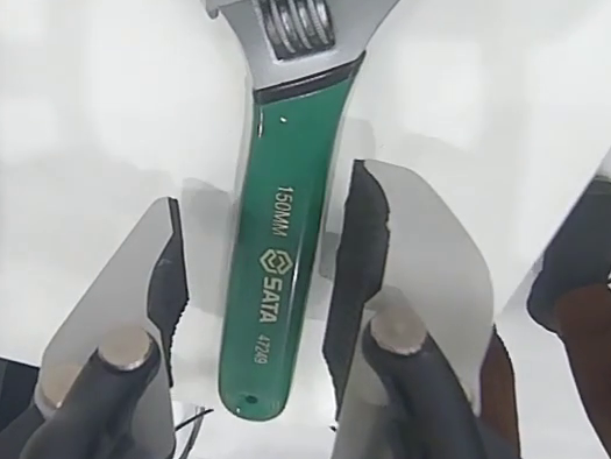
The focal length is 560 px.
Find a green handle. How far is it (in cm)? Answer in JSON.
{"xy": [296, 132], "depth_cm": 11.1}
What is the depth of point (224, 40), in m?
0.11
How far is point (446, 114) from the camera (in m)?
0.11
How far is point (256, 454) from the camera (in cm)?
116.3
